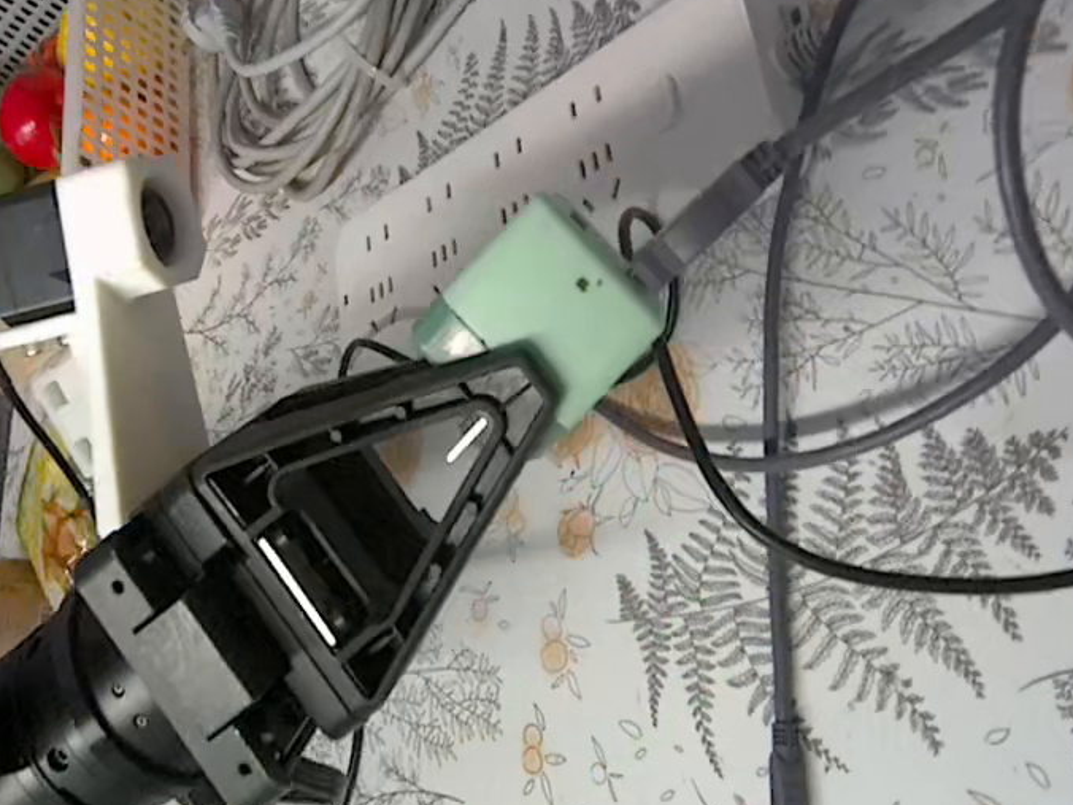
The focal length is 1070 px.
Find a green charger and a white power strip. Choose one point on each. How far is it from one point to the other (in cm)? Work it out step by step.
Green charger: pixel (548, 291), depth ≈ 23.5 cm
White power strip: pixel (675, 99), depth ≈ 37.8 cm
Offset in the image plane ≈ 8.9 cm
Depth offset = 37.8 − 23.5 = 14.3 cm
Straight-line distance = √(offset in the image plane² + depth offset²) = √(8.9² + 14.3²) = 16.8 cm
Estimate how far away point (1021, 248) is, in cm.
30.7
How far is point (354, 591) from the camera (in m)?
0.24
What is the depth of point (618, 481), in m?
0.40
